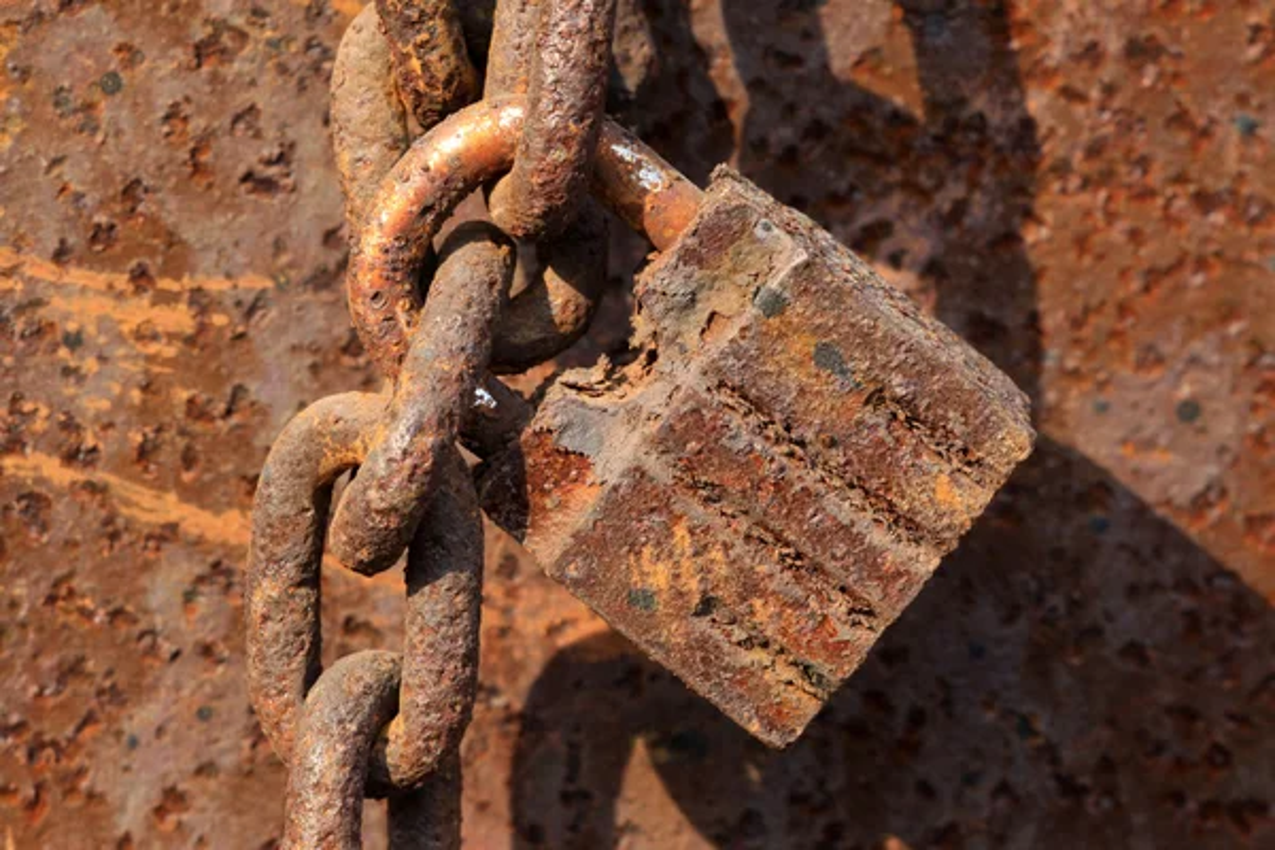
Q1. Find the depth of the padlock at x=725, y=430. No need to be exact.
A1. 27 cm

Q2. The padlock at x=725, y=430 — real length? No need to be exact.
A2. 8 cm

Q3. I'm curious how wide the padlock shackle is. No need to be exact.
A3. 4 cm

Q4. Estimate the padlock at x=725, y=430's real width, not how big it looks in the image. No need to be exact.
A4. 5 cm

